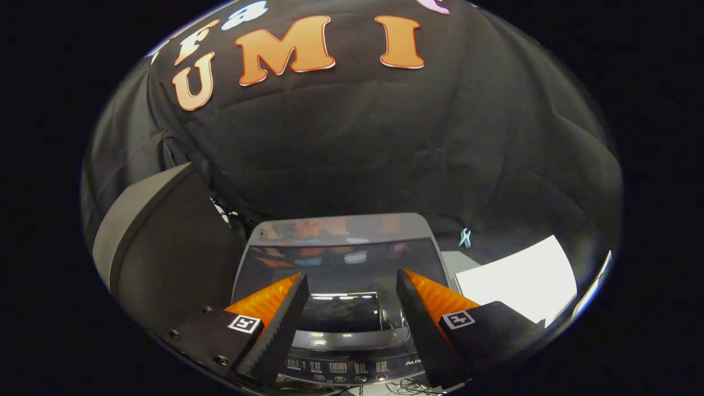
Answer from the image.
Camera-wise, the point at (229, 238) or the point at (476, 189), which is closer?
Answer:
The closer one is the point at (229, 238).
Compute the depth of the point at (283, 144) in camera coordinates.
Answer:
It's roughly 716 mm from the lens.
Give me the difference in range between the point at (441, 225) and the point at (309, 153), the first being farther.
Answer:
My estimate is 265 mm.
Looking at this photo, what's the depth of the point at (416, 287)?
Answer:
I'd estimate 114 mm.
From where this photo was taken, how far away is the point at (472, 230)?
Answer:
The point at (472, 230) sits about 976 mm away.
